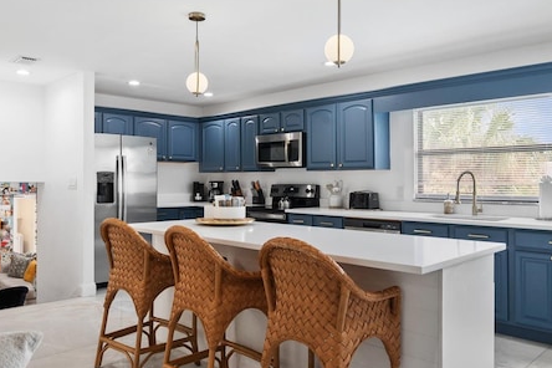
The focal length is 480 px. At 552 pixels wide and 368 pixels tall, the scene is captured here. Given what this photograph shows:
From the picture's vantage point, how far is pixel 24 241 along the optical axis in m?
6.31

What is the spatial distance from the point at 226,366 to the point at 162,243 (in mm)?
1038

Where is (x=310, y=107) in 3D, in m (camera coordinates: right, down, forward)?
(0.39, -0.90, 5.67)

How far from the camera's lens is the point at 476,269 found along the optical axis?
2.29 metres

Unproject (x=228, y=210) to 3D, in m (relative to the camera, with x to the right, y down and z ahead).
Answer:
(-0.32, 0.18, 3.16)

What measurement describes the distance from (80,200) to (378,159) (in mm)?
3203

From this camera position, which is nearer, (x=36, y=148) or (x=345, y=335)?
(x=345, y=335)

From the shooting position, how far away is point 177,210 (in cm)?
634

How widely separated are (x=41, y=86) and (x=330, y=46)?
4402 millimetres

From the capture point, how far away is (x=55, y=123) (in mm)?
5410

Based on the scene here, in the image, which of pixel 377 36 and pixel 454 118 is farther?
pixel 454 118

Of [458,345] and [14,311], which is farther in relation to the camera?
[14,311]

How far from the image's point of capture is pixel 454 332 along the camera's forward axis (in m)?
2.12

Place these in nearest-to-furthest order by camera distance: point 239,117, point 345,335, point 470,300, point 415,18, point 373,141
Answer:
point 345,335, point 470,300, point 415,18, point 373,141, point 239,117

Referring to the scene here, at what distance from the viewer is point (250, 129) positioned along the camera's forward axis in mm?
6321

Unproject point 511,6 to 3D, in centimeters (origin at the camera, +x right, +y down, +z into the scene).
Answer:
(157, -118, 331)

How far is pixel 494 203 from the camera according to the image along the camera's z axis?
4.51 m

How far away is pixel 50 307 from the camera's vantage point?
438cm

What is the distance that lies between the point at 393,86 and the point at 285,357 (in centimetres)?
327

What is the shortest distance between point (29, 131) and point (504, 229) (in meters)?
5.13

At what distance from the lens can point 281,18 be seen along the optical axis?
3.41m

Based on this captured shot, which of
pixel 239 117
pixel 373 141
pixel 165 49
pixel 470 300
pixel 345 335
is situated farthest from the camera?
pixel 239 117

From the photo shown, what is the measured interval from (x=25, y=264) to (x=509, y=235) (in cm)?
567
